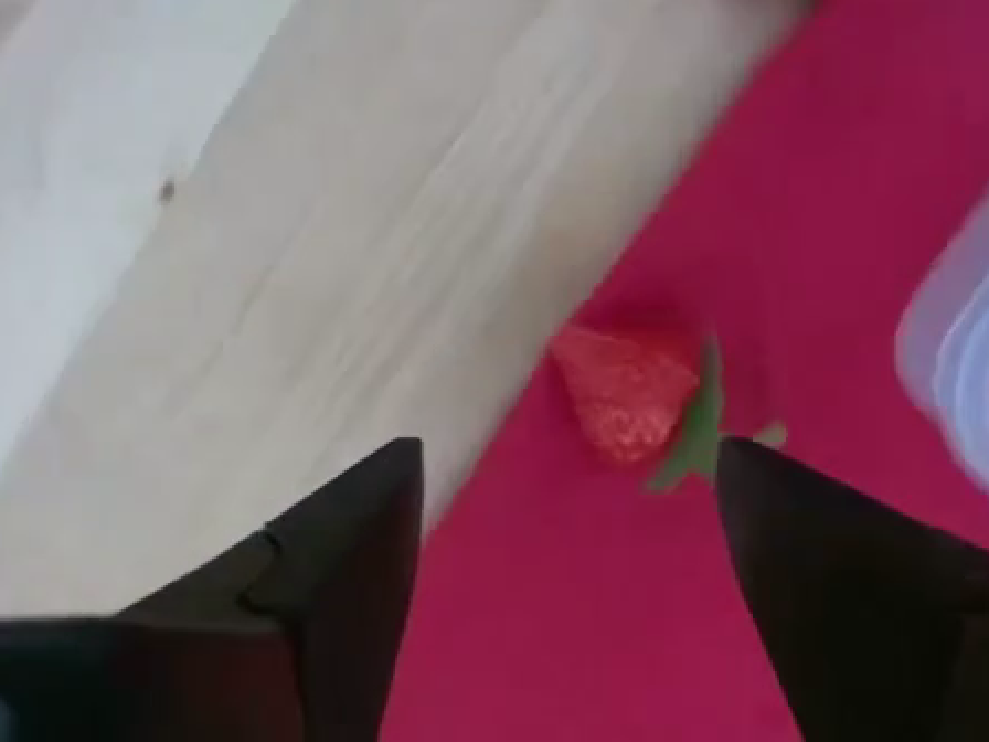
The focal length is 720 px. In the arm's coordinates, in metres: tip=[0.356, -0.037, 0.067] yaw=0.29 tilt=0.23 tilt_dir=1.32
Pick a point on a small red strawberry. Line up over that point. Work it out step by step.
Small red strawberry: at (632, 396)
Spot straight below the gripper: (518, 386)
Offset right in the picture ≈ 0.023 m
Offset up in the picture ≈ 0.000 m
Picture right, in the arm's axes = (cos(yaw), sin(yaw)) = (cos(0.29), sin(0.29)) = (0.958, 0.286)
Picture up, in the arm's axes = (-sin(yaw), cos(yaw)) = (-0.286, 0.958)
Move = offset right * picture right + offset up * picture up = 0.023 * (0.958, 0.286) + 0.000 * (-0.286, 0.958) = (0.022, 0.007) m
New position = tip + move = (0.356, -0.037) + (0.022, 0.007) = (0.378, -0.030) m
Length of the move = sqrt(0.022^2 + 0.007^2) = 0.023 m
Lined up before moving (within 0.02 m)? 0.023 >= 0.02, so no
